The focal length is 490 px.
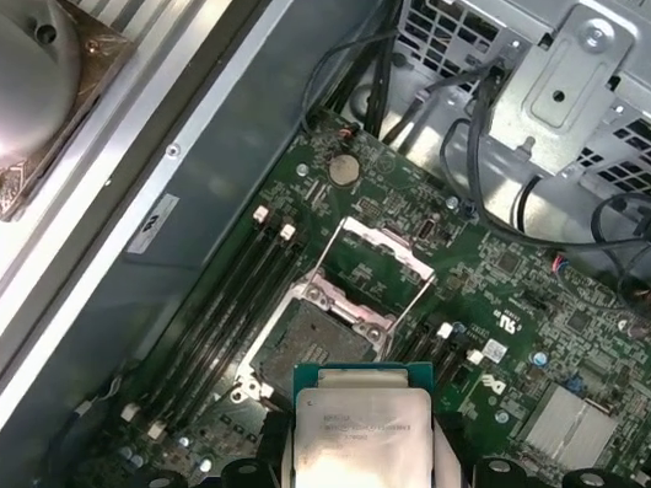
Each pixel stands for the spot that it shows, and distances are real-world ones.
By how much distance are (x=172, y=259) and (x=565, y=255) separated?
250mm

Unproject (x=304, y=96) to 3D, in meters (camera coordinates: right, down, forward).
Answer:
(-0.013, -0.087, 0.290)

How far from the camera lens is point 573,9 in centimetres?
24.2

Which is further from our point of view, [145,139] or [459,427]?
[145,139]

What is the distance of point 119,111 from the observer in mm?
356

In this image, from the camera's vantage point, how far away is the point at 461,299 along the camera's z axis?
31.4cm

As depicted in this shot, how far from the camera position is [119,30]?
0.362 meters

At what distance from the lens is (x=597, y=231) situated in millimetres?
301

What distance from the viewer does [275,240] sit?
0.317 metres

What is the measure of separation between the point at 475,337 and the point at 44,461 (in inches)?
10.21

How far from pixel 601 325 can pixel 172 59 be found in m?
0.348

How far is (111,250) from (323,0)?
15.2 centimetres

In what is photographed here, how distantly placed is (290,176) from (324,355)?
0.390 feet

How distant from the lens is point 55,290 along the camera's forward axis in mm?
171

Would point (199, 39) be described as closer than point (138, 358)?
No

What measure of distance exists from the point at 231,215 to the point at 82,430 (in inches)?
6.14

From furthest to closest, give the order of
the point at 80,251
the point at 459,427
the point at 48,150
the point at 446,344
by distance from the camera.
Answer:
1. the point at 48,150
2. the point at 446,344
3. the point at 80,251
4. the point at 459,427

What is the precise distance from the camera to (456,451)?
4.91 inches

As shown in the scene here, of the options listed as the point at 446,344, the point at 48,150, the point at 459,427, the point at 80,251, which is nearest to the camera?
the point at 459,427

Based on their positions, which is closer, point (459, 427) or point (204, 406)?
point (459, 427)

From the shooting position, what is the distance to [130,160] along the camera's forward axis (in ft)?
0.570

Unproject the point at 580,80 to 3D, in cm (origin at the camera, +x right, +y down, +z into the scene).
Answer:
(12.7, -8.2, 23.9)

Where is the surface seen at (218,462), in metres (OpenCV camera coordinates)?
(-0.068, 0.139, 0.309)
